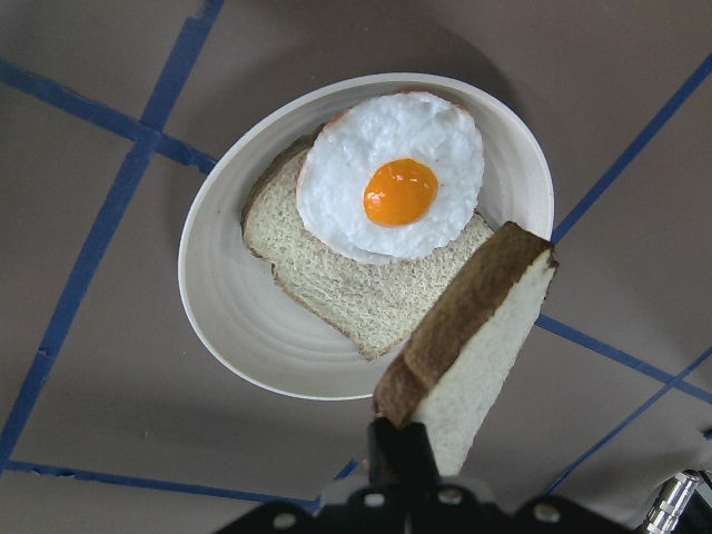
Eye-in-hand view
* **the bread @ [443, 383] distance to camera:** 15.3 cm
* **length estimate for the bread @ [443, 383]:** 7.1 cm
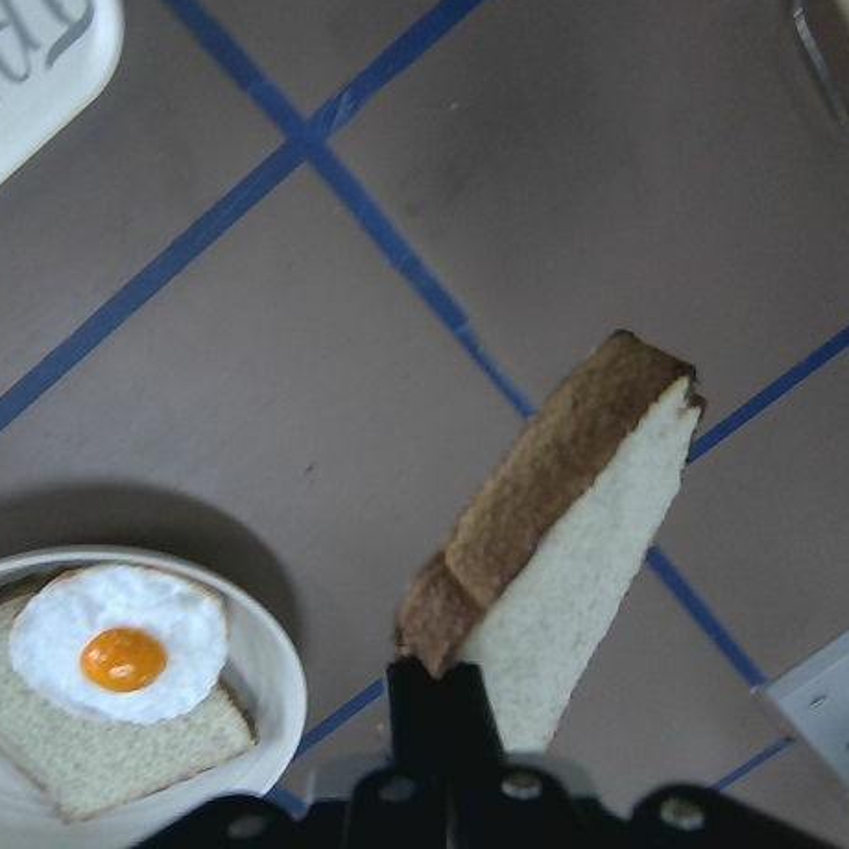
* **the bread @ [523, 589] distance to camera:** 15.6 cm
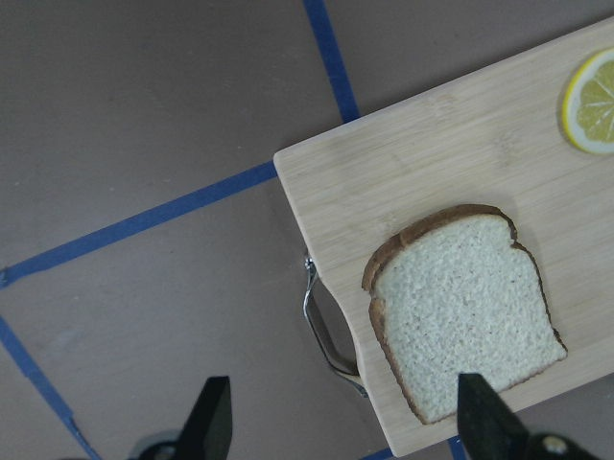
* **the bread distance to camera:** 26.6 cm
